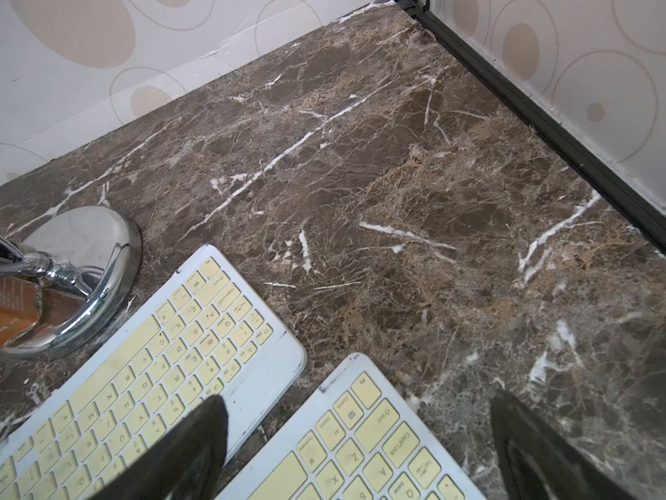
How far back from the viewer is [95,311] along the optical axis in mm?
266

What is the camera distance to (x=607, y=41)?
221 mm

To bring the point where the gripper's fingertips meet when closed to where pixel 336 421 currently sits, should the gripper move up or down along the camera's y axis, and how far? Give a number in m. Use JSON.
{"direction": "down", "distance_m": 0.056}

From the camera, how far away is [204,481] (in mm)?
86

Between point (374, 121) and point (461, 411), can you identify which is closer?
point (461, 411)

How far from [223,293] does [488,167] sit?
25.4 cm

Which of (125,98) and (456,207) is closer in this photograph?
(456,207)

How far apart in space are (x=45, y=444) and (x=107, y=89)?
15.72 inches

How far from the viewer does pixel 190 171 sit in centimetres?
33.6

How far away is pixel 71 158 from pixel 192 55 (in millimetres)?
208

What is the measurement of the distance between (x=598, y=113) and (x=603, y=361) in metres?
0.229

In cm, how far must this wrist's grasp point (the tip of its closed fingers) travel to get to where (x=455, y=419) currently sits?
11.6

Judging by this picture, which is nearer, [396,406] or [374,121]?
[396,406]

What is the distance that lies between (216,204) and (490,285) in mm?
269

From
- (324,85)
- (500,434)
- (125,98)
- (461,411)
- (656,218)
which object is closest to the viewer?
(500,434)

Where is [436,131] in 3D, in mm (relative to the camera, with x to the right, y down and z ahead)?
(104, -111, 269)

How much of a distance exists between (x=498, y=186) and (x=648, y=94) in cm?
14.1

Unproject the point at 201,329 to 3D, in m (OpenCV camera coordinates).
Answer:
(-0.107, 0.061, 0.242)

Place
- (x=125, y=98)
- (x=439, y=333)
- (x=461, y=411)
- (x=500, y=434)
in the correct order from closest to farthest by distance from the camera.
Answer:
(x=500, y=434) < (x=461, y=411) < (x=439, y=333) < (x=125, y=98)

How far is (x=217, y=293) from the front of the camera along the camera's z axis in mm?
253

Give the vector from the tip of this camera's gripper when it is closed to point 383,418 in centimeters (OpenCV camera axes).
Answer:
(2.4, 5.2, 8.5)

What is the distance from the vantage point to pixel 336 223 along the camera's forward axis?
0.256m

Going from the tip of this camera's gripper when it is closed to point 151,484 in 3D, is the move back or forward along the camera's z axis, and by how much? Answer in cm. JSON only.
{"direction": "back", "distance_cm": 2.9}

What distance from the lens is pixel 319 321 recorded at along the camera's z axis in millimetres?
223

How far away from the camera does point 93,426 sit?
23.3 cm

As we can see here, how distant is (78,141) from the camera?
429 millimetres

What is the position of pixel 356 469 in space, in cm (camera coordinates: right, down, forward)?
(1.5, 12.7, 17.4)
